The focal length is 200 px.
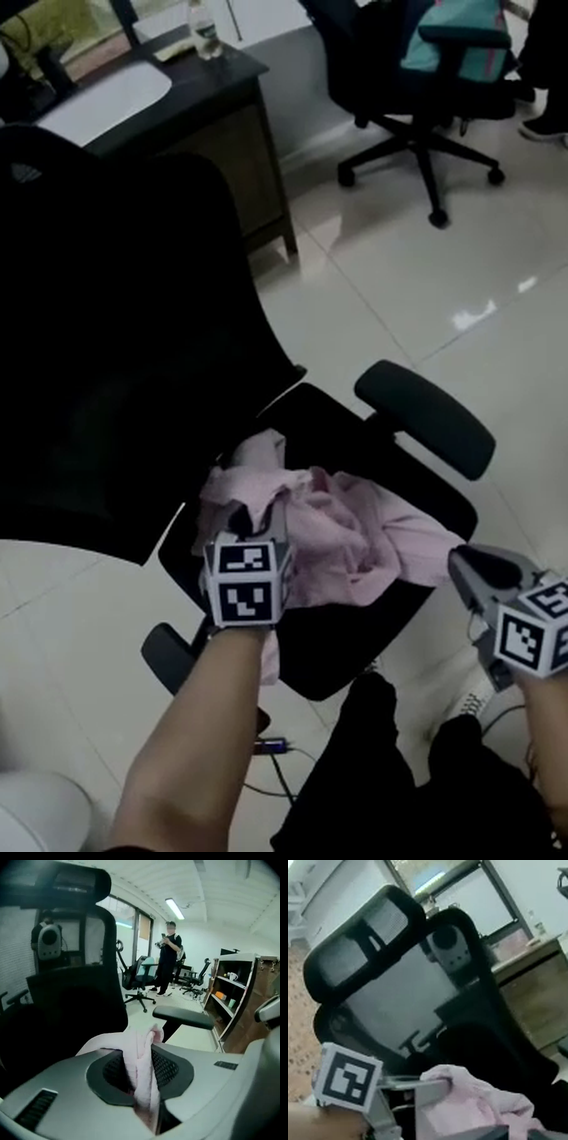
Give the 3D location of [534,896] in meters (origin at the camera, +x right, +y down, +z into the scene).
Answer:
(1.037, -1.166, 1.831)

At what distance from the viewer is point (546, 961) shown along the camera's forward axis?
2.799 ft

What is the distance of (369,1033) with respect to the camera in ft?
1.835

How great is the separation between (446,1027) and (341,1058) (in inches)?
11.72

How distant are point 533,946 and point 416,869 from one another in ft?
6.531

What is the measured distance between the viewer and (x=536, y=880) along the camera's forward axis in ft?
5.865

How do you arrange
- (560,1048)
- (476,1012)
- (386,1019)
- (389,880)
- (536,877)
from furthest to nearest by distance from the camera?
(389,880) → (536,877) → (386,1019) → (476,1012) → (560,1048)

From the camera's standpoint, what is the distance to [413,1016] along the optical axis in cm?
52.7

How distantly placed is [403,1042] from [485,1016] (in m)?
0.223

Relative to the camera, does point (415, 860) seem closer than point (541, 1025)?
No

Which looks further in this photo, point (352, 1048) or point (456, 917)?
point (352, 1048)

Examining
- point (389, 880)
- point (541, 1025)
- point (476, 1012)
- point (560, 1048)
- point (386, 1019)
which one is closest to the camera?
point (560, 1048)

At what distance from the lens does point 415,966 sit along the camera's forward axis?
0.526m

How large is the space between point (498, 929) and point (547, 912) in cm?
58.2

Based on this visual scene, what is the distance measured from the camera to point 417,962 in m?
0.524

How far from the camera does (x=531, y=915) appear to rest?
992 millimetres

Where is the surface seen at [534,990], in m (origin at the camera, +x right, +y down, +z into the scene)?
(0.533, -0.059, 0.915)

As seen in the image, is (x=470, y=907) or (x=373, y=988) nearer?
(x=373, y=988)

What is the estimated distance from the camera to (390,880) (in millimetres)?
2231

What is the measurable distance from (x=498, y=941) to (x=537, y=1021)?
1362 millimetres

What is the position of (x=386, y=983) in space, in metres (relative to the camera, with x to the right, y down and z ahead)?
(-0.107, -0.043, 0.545)

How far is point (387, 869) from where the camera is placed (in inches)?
91.53

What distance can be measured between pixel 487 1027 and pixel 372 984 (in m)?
0.319
